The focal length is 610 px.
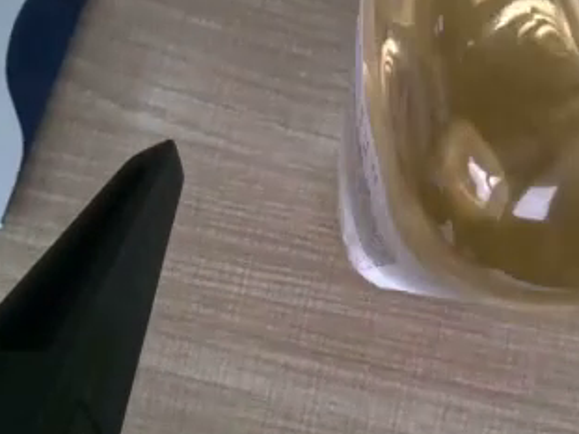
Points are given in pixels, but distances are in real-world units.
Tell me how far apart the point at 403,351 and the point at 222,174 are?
0.075 meters

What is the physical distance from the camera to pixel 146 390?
0.179m

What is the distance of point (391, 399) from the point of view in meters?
0.174

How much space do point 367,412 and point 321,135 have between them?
83mm

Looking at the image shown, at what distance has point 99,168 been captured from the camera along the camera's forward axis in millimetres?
188

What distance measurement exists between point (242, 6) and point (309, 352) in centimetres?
10.9

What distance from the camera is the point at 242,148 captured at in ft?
0.611

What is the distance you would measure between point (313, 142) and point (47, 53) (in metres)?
0.078

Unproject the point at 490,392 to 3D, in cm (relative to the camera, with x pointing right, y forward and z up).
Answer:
(5.9, 17.3, -5.1)

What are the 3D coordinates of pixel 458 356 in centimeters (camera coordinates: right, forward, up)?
(5.0, 17.5, -4.1)

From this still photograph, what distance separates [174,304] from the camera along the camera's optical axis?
0.596 ft

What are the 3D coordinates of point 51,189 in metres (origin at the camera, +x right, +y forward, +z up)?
(-0.069, 0.188, 0.008)

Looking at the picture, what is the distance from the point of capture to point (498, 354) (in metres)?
0.174

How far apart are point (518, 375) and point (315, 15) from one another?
4.98 inches

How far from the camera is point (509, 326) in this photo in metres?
0.175

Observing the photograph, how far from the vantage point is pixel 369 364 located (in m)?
0.176

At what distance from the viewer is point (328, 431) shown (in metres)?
0.174

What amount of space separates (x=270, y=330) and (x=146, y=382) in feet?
0.123
